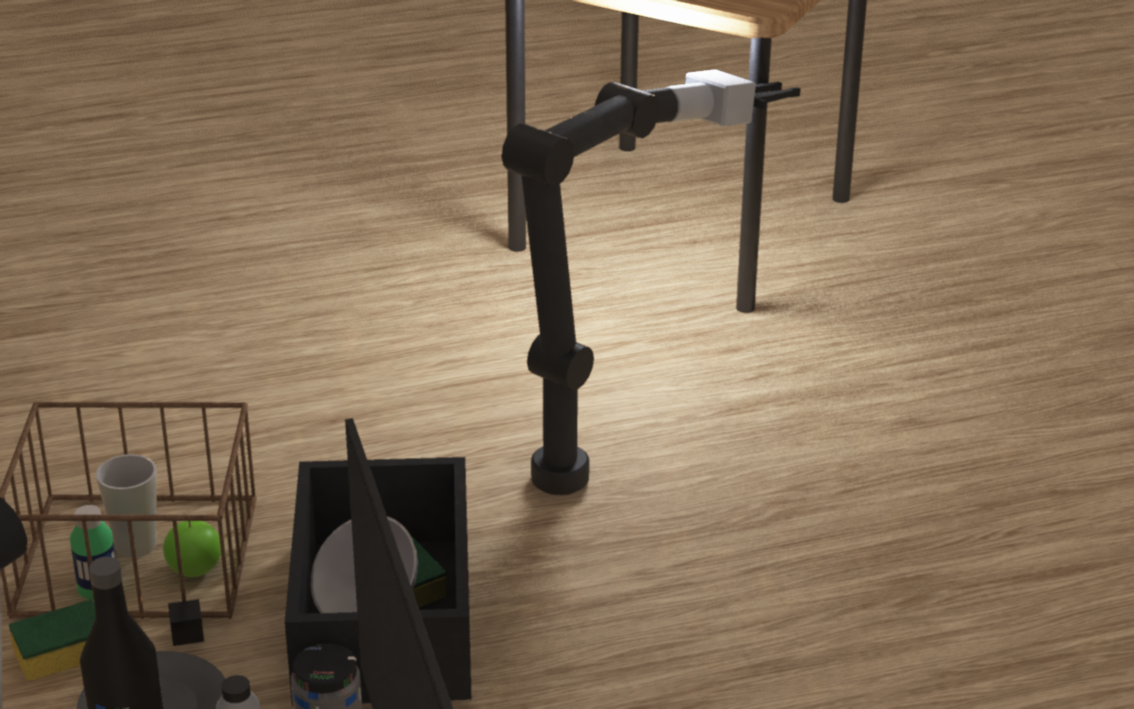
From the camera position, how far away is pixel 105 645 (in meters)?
2.074

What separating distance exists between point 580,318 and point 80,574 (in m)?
0.872

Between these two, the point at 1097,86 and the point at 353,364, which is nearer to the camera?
the point at 353,364

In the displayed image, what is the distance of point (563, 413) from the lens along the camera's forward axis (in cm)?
260.4

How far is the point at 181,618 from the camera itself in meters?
2.394

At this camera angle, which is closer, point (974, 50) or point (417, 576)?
point (417, 576)

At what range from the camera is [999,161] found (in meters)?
3.441

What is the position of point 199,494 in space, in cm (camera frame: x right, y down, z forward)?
(-46.5, 17.8, 264.1)

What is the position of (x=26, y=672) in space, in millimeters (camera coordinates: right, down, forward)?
(-608, 357, 2346)

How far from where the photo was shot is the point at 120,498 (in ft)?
8.158

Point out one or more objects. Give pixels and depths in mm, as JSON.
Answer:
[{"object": "cube", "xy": [186, 622], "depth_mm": 2393}, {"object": "sponge", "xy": [52, 639], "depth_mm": 2357}]

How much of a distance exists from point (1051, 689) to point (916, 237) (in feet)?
3.395

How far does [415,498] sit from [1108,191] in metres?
1.406

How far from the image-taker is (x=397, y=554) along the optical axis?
5.947ft

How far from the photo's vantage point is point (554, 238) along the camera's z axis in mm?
2446

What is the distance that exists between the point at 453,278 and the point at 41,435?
2.445ft

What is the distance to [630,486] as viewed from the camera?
8.769 ft
